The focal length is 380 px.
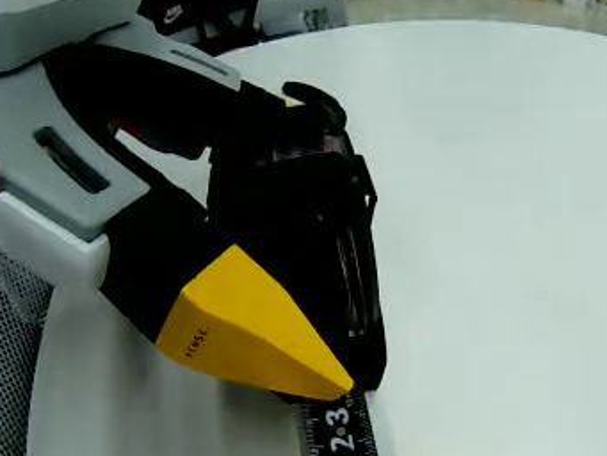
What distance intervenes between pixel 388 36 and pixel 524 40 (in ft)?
0.534

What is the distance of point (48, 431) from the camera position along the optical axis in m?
0.147

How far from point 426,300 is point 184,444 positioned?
12.4 cm

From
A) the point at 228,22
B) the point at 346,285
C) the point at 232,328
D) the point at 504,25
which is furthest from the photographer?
the point at 228,22

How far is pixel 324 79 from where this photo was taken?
317 mm

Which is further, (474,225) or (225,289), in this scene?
(474,225)

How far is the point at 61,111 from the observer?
3.94 inches

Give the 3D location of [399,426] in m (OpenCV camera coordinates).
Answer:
(0.035, 0.074, 0.124)

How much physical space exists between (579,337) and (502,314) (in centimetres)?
3.9

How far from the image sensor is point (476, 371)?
0.432 ft

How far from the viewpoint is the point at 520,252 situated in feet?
0.541

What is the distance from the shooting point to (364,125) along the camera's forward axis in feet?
0.834

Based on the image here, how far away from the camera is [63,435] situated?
14.5 cm

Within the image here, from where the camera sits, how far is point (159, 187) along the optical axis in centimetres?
10.4

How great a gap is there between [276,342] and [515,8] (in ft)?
12.204

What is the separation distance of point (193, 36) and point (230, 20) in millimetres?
102

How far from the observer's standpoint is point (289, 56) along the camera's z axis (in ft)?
1.231

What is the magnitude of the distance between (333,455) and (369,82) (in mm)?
280

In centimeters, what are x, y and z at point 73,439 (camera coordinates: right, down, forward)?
(-12.1, 9.8, 14.3)

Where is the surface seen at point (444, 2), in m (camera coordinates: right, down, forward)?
(1.116, -2.019, 2.701)

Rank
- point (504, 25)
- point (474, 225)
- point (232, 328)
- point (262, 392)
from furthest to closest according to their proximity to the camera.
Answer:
point (504, 25)
point (474, 225)
point (262, 392)
point (232, 328)

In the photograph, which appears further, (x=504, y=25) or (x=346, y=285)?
(x=504, y=25)

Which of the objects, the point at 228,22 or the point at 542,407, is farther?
the point at 228,22
